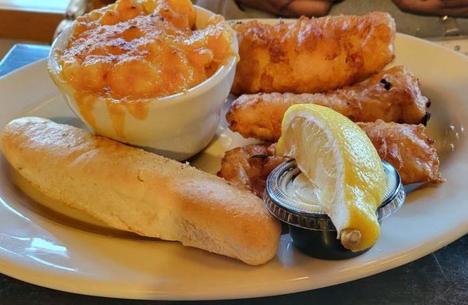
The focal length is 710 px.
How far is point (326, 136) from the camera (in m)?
0.33
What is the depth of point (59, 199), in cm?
40.7
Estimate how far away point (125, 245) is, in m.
0.36
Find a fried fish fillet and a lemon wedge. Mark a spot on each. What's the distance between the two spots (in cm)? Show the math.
Fried fish fillet: pixel (381, 136), depth ≈ 40.5 cm
Lemon wedge: pixel (337, 169), depth ≈ 31.3 cm
Difference across the image ≈ 4.2 cm
Depth difference = 40.5 - 31.3 = 9.2 cm
Straight-line distance = √(difference across the image² + depth difference²) = √(4.2² + 9.2²) = 10.1 cm
